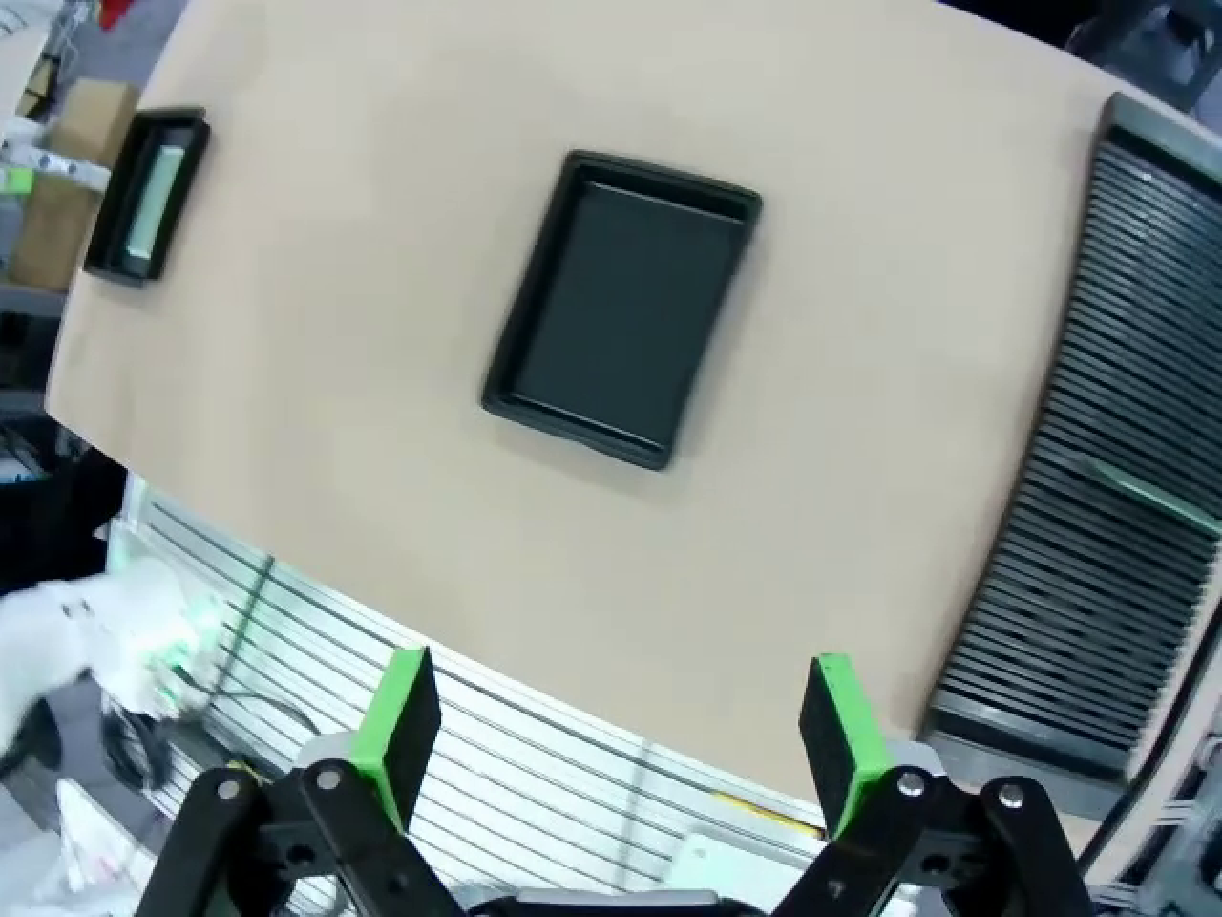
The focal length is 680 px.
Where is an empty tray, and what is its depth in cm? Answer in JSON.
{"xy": [621, 308], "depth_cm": 45.7}
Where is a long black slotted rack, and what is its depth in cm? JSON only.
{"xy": [1117, 381], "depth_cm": 36.4}
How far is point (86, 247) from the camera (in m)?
0.55
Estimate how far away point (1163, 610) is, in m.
0.36
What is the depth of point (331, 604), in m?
0.66
